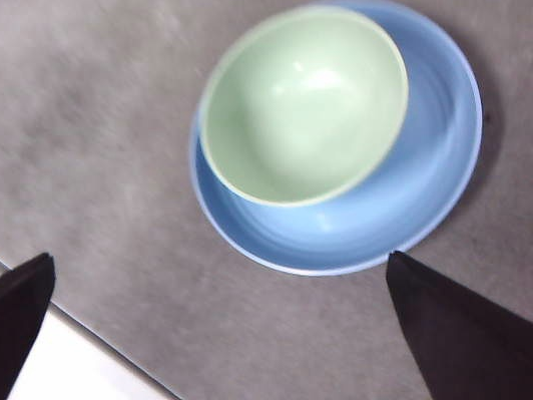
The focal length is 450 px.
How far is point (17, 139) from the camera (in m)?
0.511
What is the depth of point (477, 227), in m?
0.272
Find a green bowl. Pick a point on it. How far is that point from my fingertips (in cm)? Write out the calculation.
Where the fingertips would meet: pixel (224, 266), depth ≈ 12.3 cm
Green bowl: pixel (305, 101), depth ≈ 34.6 cm
Forward = object depth − fingertip depth = 34.6 − 12.3 = 22.3 cm
Right of the fingertips ≈ 6.4 cm
Down from the fingertips ≈ -7.3 cm
Distance = √(forward² + right² + down²) = √(22.3² + 6.4² + (-7.3)²) = 24.3 cm
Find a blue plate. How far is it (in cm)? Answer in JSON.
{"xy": [347, 234], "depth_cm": 30.3}
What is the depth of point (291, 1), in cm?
38.7
